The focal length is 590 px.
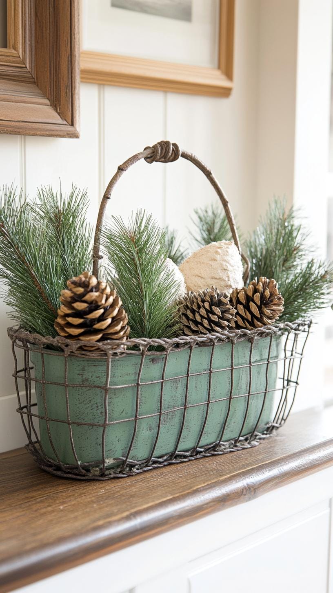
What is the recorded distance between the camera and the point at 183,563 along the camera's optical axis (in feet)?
2.08

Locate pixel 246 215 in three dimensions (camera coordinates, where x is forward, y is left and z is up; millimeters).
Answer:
(1101, -149, 151)

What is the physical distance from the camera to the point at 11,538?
531mm

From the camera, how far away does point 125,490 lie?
64 cm

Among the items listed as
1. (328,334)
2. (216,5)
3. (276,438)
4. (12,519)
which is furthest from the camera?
(328,334)

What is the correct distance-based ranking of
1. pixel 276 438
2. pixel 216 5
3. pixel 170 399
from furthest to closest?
pixel 216 5 > pixel 276 438 > pixel 170 399

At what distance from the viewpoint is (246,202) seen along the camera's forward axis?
1100mm

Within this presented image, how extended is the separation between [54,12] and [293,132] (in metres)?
0.46

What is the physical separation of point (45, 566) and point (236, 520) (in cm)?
25

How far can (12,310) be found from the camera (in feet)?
2.58

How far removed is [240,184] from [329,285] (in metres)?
0.34

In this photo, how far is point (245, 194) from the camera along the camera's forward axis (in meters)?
1.10

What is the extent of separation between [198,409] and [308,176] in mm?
544

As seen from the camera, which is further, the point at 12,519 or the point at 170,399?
the point at 170,399

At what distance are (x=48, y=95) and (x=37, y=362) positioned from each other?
0.35m

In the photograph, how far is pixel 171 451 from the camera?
709mm

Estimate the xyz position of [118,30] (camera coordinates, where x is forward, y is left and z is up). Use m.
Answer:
(0.88, 0.07, 0.40)

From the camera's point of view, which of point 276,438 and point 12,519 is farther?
point 276,438

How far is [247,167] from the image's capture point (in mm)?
1097

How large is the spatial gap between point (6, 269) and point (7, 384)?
20 centimetres

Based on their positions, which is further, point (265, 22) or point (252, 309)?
point (265, 22)

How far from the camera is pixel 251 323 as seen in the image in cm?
72

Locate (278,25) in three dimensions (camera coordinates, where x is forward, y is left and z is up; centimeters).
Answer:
(104, -20, 48)
